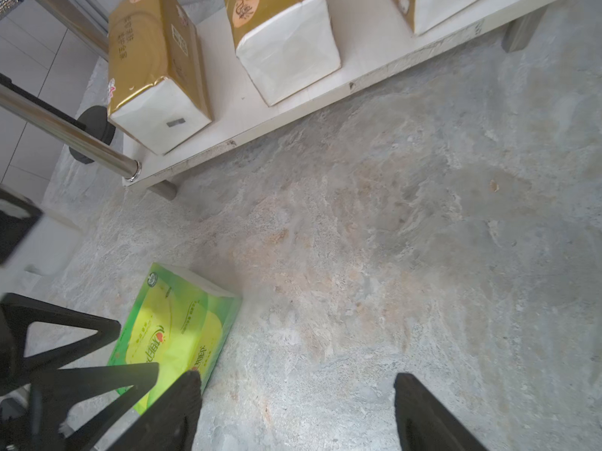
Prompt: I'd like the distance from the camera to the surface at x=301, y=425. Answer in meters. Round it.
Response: 0.25 m.

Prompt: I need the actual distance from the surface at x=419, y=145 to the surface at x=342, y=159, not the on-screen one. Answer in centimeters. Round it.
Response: 9 cm.

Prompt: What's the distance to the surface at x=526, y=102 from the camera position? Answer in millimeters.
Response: 260 mm.

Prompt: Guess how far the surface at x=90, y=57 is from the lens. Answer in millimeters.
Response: 638 mm.

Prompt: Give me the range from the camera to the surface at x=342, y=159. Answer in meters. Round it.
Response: 0.31 m.

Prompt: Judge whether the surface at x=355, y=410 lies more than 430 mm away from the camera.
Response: Nope.

